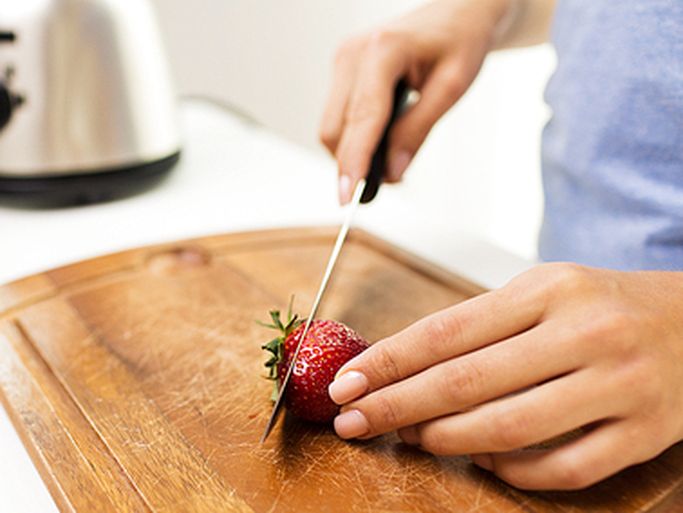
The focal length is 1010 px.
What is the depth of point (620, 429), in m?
0.327
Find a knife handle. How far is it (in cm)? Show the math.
Location: (383, 145)
Opposite edges: (365, 201), (403, 80)
Size in pixels = √((403 − 365)² + (201 − 80)²) = 127 px
Physical size ≈ 6.0 cm
Depth = focal length × physical size / size in pixels = 1010 × 6.0 / 127 = 47.7 cm
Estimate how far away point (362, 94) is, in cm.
47.1
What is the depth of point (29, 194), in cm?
57.2
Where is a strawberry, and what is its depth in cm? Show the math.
Location: (309, 363)
Opposite edges: (308, 419), (315, 320)
Size in pixels = √((315 − 308)² + (419 − 320)²) = 99 px
Physical size ≈ 3.7 cm
Depth = focal length × physical size / size in pixels = 1010 × 3.7 / 99 = 37.7 cm
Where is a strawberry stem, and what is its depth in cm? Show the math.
Location: (279, 340)
Opposite edges: (273, 400), (293, 295)
Size in pixels = √((293 − 273)² + (400 − 295)²) = 107 px
Physical size ≈ 4.1 cm
Depth = focal length × physical size / size in pixels = 1010 × 4.1 / 107 = 38.7 cm
